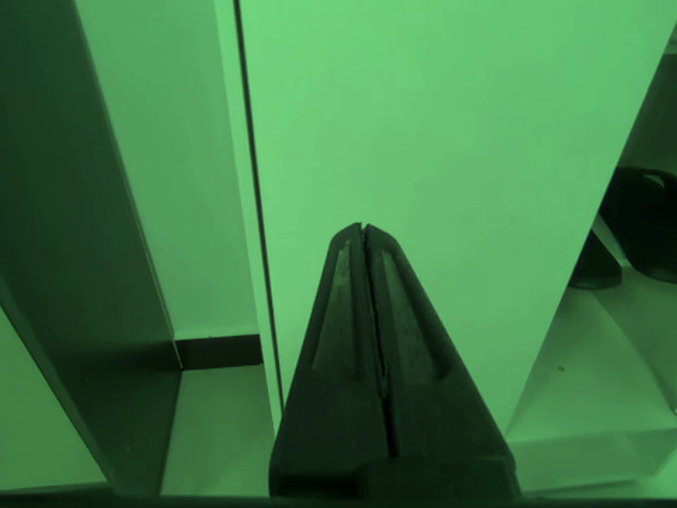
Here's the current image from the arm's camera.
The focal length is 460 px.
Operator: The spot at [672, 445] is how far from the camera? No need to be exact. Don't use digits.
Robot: five hundred seventy-eight millimetres
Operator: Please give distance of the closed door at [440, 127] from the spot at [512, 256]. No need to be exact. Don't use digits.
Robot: one hundred twenty-six millimetres
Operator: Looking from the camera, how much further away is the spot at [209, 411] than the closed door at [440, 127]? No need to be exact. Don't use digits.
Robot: four hundred thirty-two millimetres
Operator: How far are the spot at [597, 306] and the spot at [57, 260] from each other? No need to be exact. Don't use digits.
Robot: six hundred seventy-four millimetres
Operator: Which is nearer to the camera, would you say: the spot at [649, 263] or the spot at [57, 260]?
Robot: the spot at [57, 260]
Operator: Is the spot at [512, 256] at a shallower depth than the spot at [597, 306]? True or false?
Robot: true
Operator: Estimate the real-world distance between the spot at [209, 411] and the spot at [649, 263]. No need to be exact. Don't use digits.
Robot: six hundred one millimetres
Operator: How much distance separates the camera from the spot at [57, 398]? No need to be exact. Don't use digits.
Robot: three hundred eighty-seven millimetres
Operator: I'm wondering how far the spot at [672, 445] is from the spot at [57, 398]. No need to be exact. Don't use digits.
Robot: six hundred eighty-three millimetres
